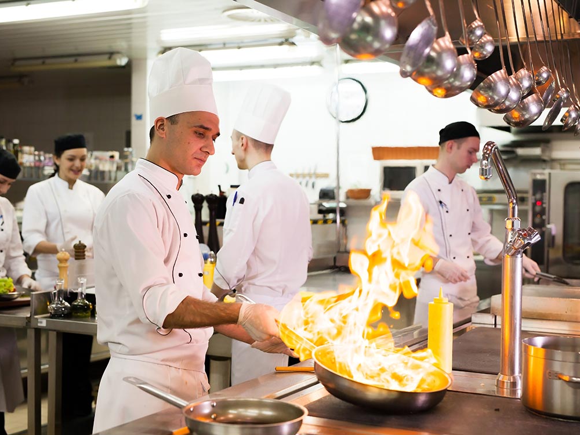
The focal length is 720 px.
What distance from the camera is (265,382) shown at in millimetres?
1702

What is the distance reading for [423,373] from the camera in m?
1.53

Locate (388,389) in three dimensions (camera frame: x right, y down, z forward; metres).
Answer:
(0.19, 0.33, 1.36)

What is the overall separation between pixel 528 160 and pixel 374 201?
1388 millimetres

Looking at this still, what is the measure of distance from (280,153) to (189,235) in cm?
563

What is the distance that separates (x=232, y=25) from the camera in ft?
21.8

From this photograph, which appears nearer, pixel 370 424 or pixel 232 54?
pixel 370 424

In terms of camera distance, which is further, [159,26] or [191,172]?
[159,26]

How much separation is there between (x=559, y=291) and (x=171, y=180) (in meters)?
1.86

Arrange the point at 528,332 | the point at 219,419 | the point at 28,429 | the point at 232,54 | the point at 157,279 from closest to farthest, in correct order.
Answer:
the point at 219,419 → the point at 157,279 → the point at 528,332 → the point at 28,429 → the point at 232,54

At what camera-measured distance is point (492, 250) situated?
423 cm

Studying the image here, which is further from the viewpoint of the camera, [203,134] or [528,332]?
[528,332]

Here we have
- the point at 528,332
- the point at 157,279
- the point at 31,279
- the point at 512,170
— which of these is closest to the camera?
the point at 157,279

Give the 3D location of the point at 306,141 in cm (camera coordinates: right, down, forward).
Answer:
(17, -78, 745)

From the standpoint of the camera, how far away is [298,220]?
3.35m

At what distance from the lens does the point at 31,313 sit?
3.28 metres

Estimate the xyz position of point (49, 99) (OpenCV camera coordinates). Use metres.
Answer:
(-3.53, -1.73, 10.61)

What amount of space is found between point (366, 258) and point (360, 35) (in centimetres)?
79

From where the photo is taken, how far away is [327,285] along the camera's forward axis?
4867mm

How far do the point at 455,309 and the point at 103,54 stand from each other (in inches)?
238

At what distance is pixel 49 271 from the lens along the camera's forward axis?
4939 millimetres

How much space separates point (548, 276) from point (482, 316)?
95cm

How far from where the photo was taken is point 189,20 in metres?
6.50
